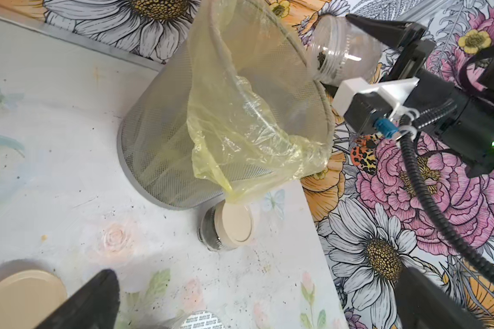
A card covers exactly one half of the image, right or left. Which half must it be if the tan lid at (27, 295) is showing?

Right.

Gripper yanks the tan lid sideways, camera view: which way does it go, left or right?

Right.

